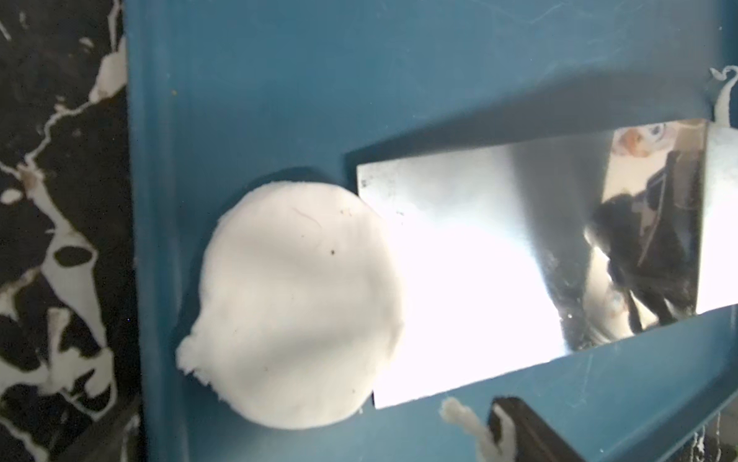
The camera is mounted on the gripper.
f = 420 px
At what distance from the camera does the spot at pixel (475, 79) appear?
approximately 5.8 inches

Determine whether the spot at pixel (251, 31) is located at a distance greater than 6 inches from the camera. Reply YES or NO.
NO

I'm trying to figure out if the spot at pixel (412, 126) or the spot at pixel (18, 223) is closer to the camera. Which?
the spot at pixel (18, 223)

